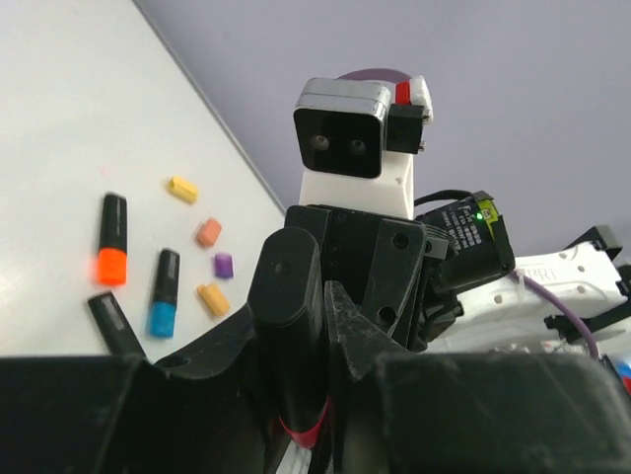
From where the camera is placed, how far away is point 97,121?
17.92 inches

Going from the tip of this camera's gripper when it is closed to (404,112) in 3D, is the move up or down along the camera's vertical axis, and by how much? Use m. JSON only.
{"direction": "up", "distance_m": 0.077}

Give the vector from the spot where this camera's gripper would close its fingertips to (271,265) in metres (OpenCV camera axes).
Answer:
(-0.004, -0.011, -0.067)

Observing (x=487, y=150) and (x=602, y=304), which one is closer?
(x=602, y=304)

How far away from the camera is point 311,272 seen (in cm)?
8.2

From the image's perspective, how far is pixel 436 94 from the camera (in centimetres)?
64.2

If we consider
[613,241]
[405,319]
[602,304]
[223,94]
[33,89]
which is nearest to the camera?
[405,319]

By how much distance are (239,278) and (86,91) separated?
0.30 metres

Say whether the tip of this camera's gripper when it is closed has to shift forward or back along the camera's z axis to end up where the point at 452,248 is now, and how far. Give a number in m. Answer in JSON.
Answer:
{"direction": "forward", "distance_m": 0.094}

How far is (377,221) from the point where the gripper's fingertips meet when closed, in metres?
0.05

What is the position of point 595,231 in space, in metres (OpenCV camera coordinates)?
(0.279, -0.011, 0.385)

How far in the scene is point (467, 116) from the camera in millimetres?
647

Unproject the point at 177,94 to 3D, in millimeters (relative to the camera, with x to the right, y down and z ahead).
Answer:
(-225, -237, 613)

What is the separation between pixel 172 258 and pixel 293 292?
0.41m

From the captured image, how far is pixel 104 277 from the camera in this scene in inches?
14.51

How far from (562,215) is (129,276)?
705 mm

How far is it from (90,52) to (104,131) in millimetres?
123

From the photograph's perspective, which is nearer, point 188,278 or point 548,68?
point 188,278

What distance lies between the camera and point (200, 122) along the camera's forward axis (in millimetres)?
635

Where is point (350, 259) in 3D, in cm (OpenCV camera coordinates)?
(1.5, 0.8, 17.7)

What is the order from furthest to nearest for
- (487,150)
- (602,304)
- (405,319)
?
(487,150) > (602,304) > (405,319)

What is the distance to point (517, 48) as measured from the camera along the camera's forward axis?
0.59 metres

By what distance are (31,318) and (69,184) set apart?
0.482ft

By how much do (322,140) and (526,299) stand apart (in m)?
0.26

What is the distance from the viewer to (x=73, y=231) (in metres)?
0.37

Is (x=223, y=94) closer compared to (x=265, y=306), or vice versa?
(x=265, y=306)

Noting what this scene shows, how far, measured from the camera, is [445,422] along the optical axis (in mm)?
31
